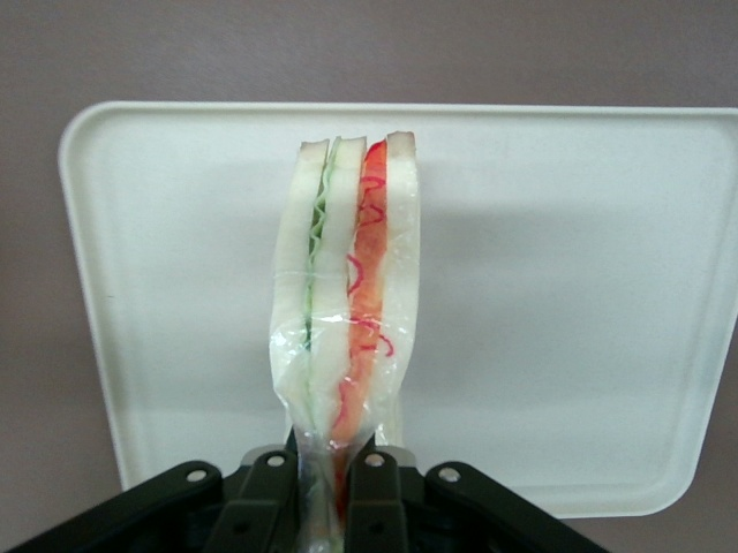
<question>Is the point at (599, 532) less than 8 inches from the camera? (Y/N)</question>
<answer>N</answer>
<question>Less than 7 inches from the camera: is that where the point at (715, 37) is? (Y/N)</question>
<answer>N</answer>
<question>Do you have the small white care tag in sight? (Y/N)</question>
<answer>N</answer>
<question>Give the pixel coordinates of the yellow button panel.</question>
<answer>not visible</answer>
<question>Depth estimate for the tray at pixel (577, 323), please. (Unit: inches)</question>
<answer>10.7 inches</answer>
